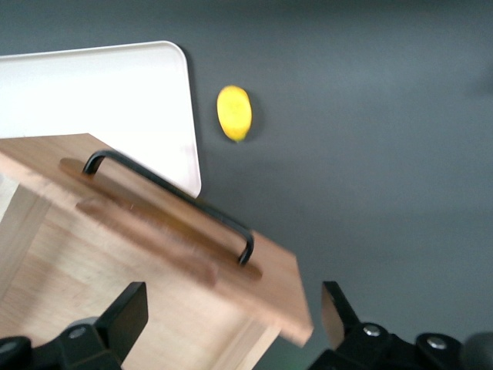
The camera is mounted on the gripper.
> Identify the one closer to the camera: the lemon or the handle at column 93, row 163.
handle
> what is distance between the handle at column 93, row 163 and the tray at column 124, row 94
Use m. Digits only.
0.344
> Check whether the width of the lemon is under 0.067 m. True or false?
True
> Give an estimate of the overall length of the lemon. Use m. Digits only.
0.088
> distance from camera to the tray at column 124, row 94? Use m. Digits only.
0.498
